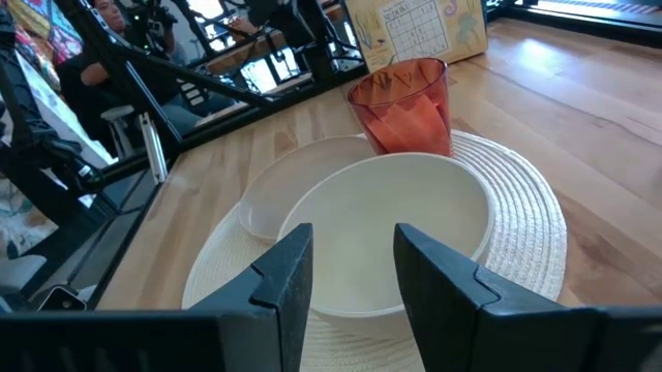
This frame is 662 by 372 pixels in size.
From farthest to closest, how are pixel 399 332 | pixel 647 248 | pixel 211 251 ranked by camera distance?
pixel 211 251 → pixel 647 248 → pixel 399 332

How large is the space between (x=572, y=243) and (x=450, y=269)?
22.9 cm

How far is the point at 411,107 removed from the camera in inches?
10.80

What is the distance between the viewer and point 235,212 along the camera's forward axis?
17.66 inches

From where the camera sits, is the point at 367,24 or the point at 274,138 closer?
the point at 367,24

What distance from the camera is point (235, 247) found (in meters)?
0.386

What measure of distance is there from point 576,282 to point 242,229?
1.078 ft

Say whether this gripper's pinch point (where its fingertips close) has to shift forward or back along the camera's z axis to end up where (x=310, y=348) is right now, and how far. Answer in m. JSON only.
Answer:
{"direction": "forward", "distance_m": 0.145}

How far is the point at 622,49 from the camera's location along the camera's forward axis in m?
0.412

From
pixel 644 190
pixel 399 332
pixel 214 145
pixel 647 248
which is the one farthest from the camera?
pixel 214 145

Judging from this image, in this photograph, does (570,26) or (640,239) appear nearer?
(640,239)

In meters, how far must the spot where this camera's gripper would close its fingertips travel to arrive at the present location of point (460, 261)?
0.038

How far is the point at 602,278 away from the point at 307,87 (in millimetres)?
589

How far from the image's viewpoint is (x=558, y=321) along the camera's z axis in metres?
0.041

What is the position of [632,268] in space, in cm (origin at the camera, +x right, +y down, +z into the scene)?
(19.6, 5.3, 21.5)

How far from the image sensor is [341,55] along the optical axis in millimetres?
703

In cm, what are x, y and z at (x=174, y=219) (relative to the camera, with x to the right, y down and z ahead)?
(-23.3, 4.9, 50.7)

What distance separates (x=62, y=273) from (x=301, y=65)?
1.864 feet

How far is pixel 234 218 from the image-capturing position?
17.18 inches

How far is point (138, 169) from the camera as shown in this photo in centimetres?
73.7

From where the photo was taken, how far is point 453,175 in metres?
0.246

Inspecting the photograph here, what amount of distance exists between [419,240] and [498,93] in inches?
16.72

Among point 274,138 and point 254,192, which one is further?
point 274,138

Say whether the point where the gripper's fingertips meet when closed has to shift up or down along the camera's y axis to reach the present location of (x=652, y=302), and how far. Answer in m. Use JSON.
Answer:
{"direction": "down", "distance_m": 0.050}

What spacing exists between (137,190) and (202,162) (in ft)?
0.487

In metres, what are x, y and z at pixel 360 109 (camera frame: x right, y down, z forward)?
(0.027, -0.067, 0.290)

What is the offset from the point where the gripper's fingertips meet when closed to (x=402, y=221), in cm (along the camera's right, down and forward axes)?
(5.4, 1.2, 18.6)
